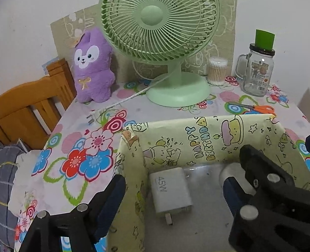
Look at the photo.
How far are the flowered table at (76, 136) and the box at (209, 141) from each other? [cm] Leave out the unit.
29.4
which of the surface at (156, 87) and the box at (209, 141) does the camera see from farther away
surface at (156, 87)
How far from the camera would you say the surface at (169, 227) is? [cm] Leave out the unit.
16.2
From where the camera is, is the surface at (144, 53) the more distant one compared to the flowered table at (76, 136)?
No.
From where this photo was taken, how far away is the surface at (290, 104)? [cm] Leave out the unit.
31.8
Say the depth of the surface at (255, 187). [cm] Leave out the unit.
6.5
